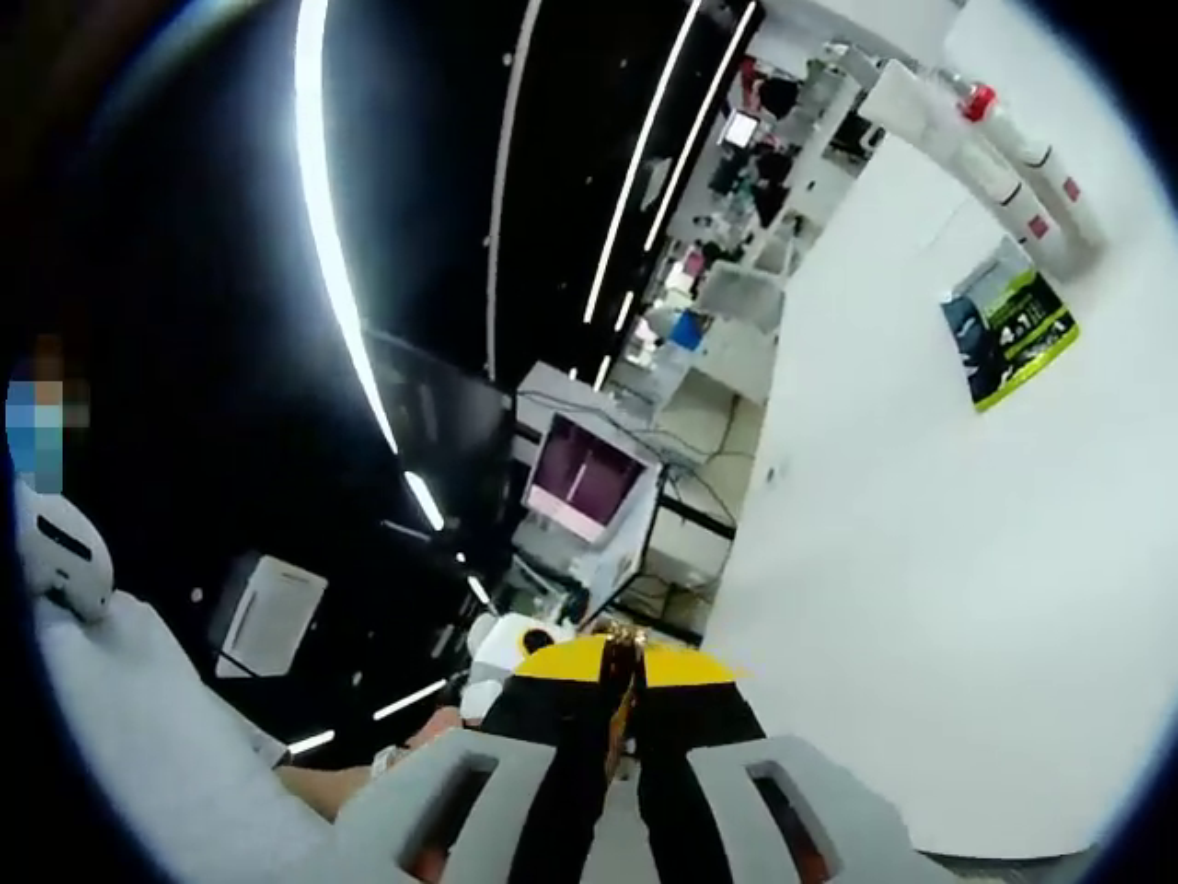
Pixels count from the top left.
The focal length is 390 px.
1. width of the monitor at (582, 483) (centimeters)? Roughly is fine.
21 cm.
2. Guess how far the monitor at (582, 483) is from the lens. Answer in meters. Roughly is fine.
0.85 m.
